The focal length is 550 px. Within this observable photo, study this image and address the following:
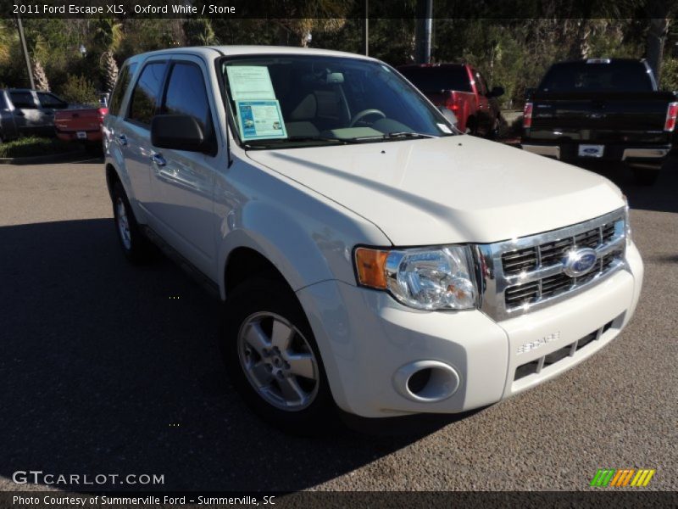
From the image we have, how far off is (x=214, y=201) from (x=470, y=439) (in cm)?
174

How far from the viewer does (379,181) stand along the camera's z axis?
7.83 feet

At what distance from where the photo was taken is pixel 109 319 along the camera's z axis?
3.93 m

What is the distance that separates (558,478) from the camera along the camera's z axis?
234 centimetres

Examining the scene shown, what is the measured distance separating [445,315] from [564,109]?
6.57 meters

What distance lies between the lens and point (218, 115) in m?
2.93

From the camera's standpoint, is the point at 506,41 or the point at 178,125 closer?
the point at 178,125

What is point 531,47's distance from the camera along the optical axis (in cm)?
2712

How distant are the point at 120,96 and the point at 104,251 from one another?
1602mm

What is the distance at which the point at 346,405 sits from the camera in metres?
2.10

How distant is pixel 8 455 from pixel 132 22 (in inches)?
1549

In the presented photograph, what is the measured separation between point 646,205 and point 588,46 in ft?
49.0

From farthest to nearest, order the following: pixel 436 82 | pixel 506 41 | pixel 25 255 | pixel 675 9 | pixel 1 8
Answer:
pixel 1 8
pixel 506 41
pixel 675 9
pixel 436 82
pixel 25 255

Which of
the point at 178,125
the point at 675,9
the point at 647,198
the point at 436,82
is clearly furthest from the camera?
the point at 675,9

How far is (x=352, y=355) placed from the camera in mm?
2006

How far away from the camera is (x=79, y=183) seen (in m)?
9.71

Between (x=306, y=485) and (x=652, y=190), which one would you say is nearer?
(x=306, y=485)

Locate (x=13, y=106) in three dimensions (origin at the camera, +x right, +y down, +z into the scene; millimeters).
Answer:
(-9044, -4104, 15156)

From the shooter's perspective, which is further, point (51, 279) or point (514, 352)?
point (51, 279)

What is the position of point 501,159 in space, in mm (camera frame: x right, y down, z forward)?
(885, -520, 2979)

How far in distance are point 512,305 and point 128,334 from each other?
2645 mm

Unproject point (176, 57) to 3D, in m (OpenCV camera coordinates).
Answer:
(-1.09, -1.32, 3.66)

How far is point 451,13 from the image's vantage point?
20922mm
